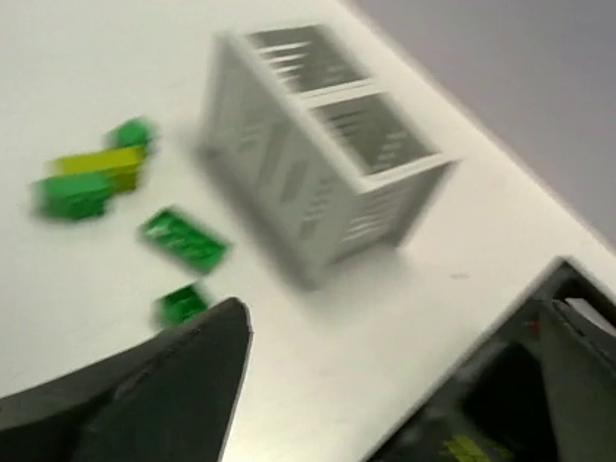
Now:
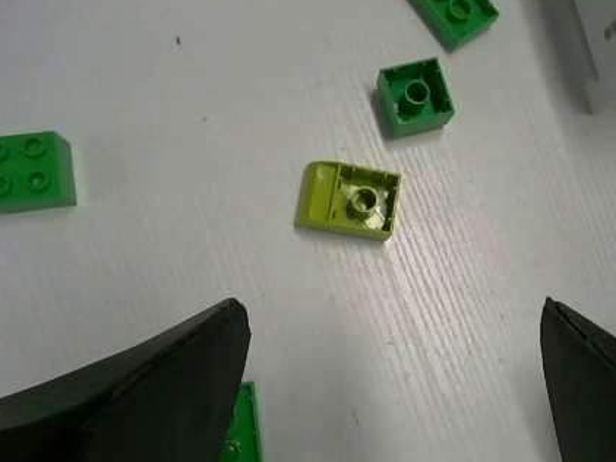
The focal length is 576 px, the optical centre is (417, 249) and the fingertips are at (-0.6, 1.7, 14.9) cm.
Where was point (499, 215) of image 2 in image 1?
[270, 373]
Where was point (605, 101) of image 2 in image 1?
[316, 279]
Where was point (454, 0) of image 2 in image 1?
[197, 245]
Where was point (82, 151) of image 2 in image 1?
out of view
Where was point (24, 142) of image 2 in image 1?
out of view
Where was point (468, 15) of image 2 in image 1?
[211, 251]
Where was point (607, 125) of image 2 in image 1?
[326, 294]
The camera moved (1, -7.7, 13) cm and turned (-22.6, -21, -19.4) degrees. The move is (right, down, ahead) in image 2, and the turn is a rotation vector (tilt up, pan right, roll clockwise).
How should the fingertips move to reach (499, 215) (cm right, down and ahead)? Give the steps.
Match in image 1: (270, 373)
Lens distortion: small
Without the rotation = (270, 373) rotated by (22.6, 21, 19.4) degrees = (490, 125)
Shift in y = 125 - 215 = -90 px
Pixels from centre = 125 - 249 = -124 px
Depth = (focal length * move down - pixels from centre * move ahead) / shift = (576 * (-7.7) - (-124) * 13) / (-90) = (-4435.2 - (-1612)) / (-90) = -2823.2 / (-90) = 31.4 cm
Right of the camera = (x - centre x) * depth / focal length = (499 - 417) * 31.4 / 576 = 4.5 cm
Down from the camera = (y - centre y) * depth / focal length = (215 - 249) * 31.4 / 576 = -1.9 cm
From the fingertips = (right, down, depth) - fingertips = (4.5, -1.9, 31.4) - (-0.6, 1.7, 14.9) = (5.1, -3.6, 16.5) cm
Would closing now pinch that exact spot? no
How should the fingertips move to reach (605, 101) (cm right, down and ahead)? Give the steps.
Match in image 1: (316, 279)
Lens distortion: small
Without the rotation = (316, 279) rotated by (22.6, 21, 19.4) degrees = (565, 44)
Shift in y = 44 - 101 = -57 px
Pixels from centre = 44 - 249 = -205 px
Depth = (focal length * move down - pixels from centre * move ahead) / shift = (576 * (-7.7) - (-205) * 13) / (-57) = (-4435.2 - (-2665)) / (-57) = -1770.2 / (-57) = 31.1 cm
Right of the camera = (x - centre x) * depth / focal length = (605 - 417) * 31.1 / 576 = 10.2 cm
Down from the camera = (y - centre y) * depth / focal length = (101 - 249) * 31.1 / 576 = -8.0 cm
From the fingertips = (right, down, depth) - fingertips = (10.2, -8.0, 31.1) - (-0.6, 1.7, 14.9) = (10.8, -9.7, 16.2) cm
Would closing now pinch that exact spot? no
